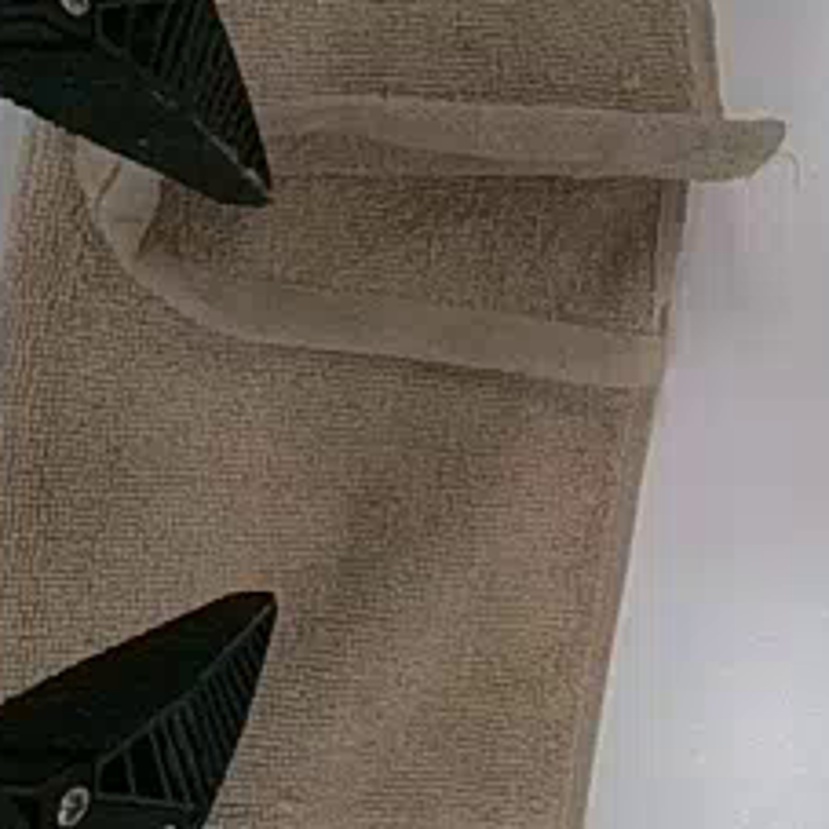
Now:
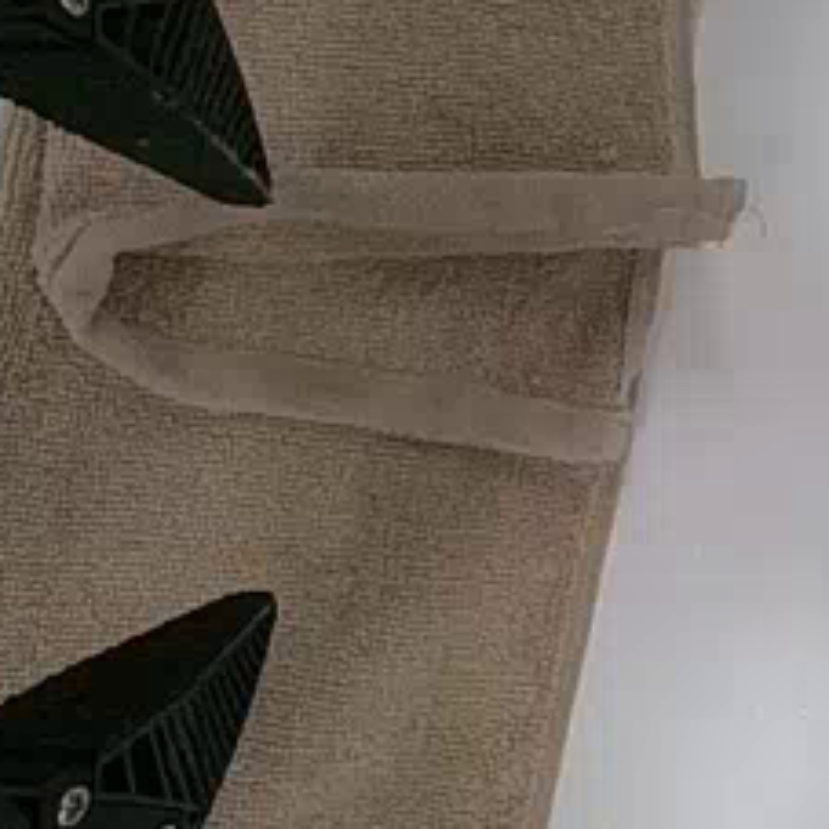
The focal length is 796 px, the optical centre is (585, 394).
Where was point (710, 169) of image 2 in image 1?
[734, 109]
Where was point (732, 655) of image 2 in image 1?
[768, 581]
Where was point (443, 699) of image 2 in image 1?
[489, 626]
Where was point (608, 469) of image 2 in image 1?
[641, 395]
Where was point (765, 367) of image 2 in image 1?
[790, 295]
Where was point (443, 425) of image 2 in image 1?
[480, 353]
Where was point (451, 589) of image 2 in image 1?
[493, 517]
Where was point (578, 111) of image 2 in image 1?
[601, 41]
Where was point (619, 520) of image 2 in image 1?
[653, 449]
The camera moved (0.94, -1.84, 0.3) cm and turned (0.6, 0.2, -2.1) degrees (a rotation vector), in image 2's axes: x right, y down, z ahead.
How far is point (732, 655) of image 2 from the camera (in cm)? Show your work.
In image 1: (768, 581)
Lens distortion: small
Corrected for the turn = (768, 581) rotated by (-0.6, -0.2, 2.1) degrees = (758, 596)
Parallax in y = 596 - 655 = -59 px
Pixels from centre = 596 - 394 = 202 px
Depth = (focal length * move down - pixels from centre * move ahead) / parallax = (796 * (-1.84) - 202 * 0.3) / (-59) = (-1464.64 - 60.6) / (-59) = -1525.24 / (-59) = 25.9 cm
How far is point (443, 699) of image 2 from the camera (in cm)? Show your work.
In image 1: (489, 626)
Lens distortion: small
Corrected for the turn = (489, 626) rotated by (-0.6, -0.2, 2.1) degrees = (477, 631)
Parallax in y = 631 - 699 = -68 px
Pixels from centre = 631 - 394 = 237 px
Depth = (focal length * move down - pixels from centre * move ahead) / parallax = (796 * (-1.84) - 237 * 0.3) / (-68) = (-1464.64 - 71.1) / (-68) = -1535.74 / (-68) = 22.6 cm
